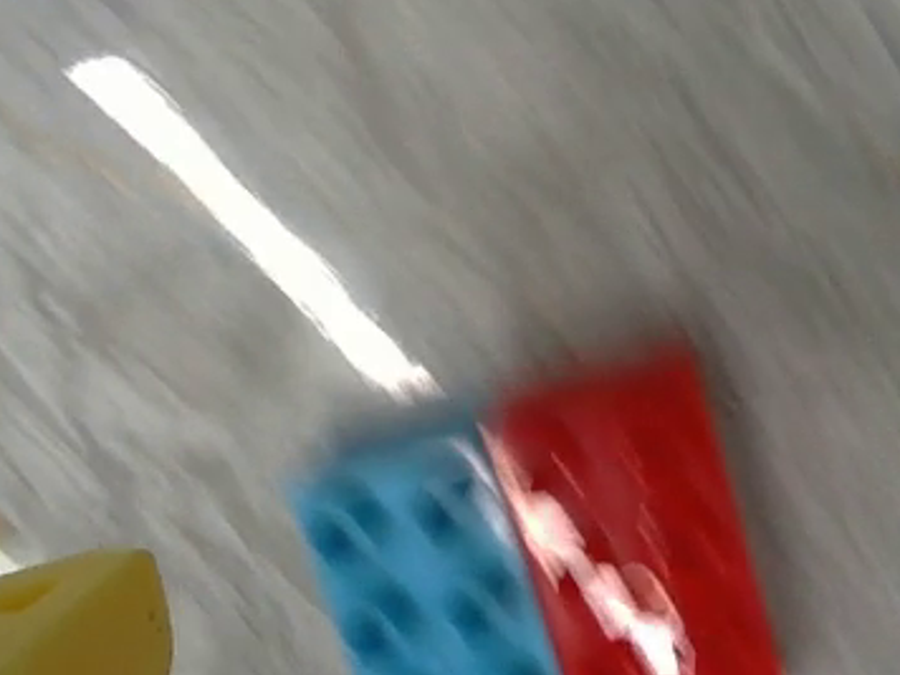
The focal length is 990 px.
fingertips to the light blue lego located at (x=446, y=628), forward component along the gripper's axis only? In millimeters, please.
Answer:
About 38 millimeters.
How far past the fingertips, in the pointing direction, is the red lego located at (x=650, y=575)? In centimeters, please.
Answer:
3.7 centimeters more.
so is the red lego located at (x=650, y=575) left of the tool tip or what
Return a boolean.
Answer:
False
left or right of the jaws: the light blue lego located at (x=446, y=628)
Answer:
Easy: left.
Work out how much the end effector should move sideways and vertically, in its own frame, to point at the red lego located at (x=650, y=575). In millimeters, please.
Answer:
In the gripper's own frame, pointing the fingers straight at the red lego located at (x=650, y=575) calls for a shift of 14 millimeters right and 36 millimeters down.
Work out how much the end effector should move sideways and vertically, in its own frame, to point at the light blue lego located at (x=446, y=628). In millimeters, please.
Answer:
The gripper should go 16 millimeters left and 48 millimeters down.
